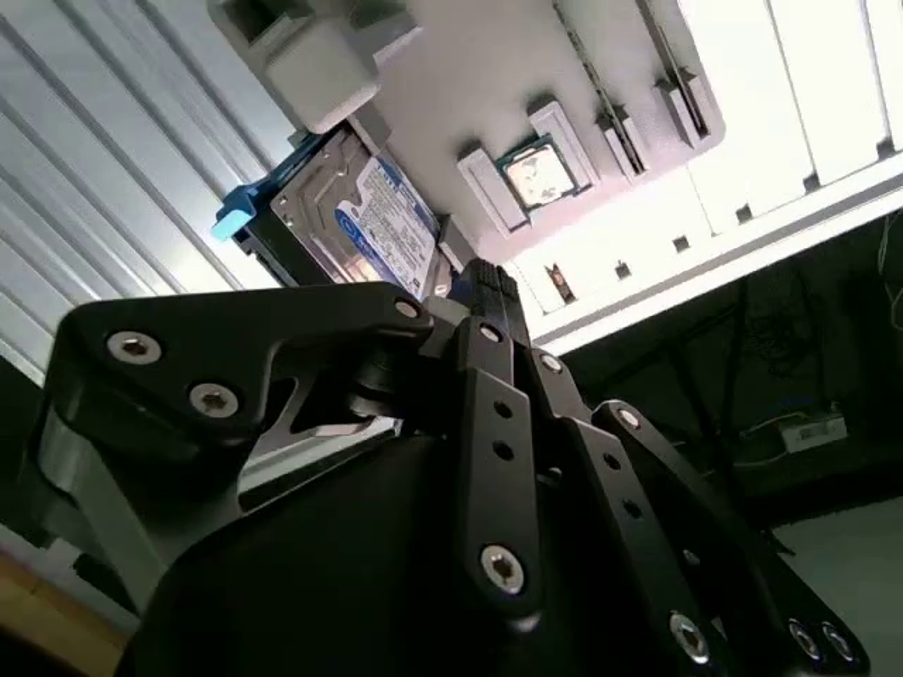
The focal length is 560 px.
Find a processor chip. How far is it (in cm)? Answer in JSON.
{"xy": [541, 179], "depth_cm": 32.3}
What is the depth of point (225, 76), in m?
0.32
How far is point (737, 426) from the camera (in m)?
1.44
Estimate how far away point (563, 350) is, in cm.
40.5
